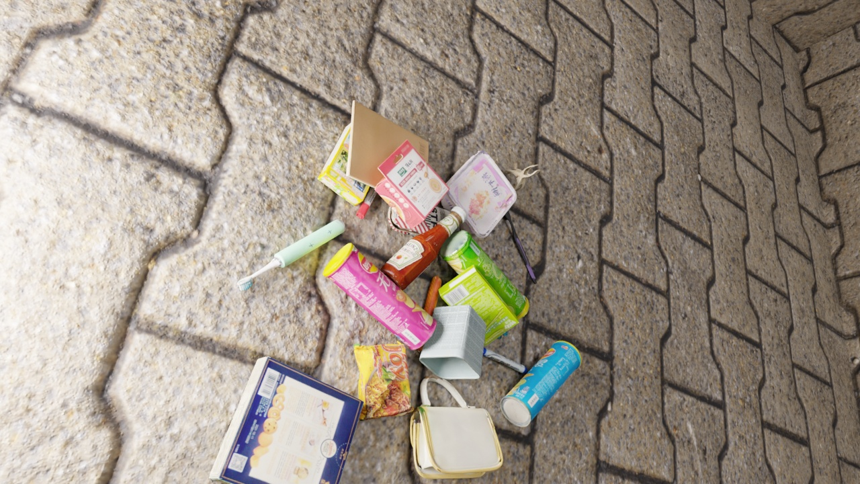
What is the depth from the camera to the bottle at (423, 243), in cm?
114.4
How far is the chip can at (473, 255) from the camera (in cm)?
121.9
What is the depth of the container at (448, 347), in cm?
112.4
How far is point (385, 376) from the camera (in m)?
1.023
